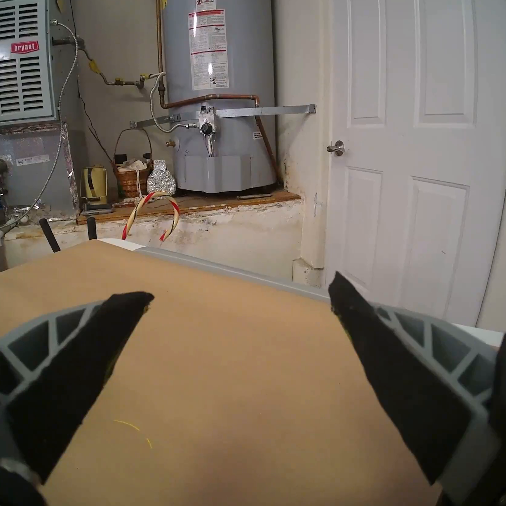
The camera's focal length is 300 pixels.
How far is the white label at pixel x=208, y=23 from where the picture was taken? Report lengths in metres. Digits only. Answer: 1.4
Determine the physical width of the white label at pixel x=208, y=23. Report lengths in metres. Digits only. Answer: 0.2
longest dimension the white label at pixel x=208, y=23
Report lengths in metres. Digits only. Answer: 0.4
